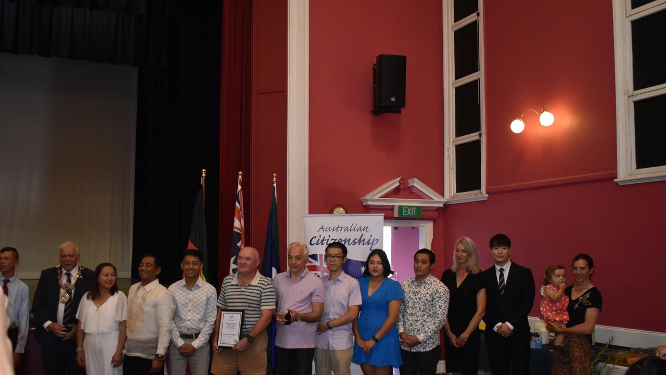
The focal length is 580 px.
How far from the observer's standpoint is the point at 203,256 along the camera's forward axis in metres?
5.87

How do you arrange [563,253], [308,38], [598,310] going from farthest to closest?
[308,38] → [563,253] → [598,310]

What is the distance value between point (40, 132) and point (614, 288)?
11.4 metres

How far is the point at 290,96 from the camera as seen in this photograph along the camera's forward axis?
278 inches

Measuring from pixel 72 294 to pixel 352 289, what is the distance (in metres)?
2.44

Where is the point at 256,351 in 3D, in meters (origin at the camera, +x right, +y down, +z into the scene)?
(-0.59, 1.26, 4.46)

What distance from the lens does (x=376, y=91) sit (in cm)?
720

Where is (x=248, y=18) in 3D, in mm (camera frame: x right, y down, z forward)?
(-1137, -2284, 7840)

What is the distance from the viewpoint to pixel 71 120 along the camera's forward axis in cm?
1257

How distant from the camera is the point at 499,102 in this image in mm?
7086

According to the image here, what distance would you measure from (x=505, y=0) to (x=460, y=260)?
3.75 metres

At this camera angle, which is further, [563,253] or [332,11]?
[332,11]

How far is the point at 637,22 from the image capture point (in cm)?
552

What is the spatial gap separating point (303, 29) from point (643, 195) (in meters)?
4.23

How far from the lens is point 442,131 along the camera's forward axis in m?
7.88

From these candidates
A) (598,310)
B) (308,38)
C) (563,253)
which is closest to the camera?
(598,310)

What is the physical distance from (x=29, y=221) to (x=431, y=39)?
9562mm

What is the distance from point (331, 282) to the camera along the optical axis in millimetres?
4762

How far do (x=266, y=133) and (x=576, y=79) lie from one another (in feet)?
11.9

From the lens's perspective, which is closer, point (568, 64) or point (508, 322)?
point (508, 322)

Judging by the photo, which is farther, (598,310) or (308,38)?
(308,38)

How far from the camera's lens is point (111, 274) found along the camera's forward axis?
15.2 feet

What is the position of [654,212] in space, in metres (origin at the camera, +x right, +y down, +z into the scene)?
(2.88, 0.22, 5.18)
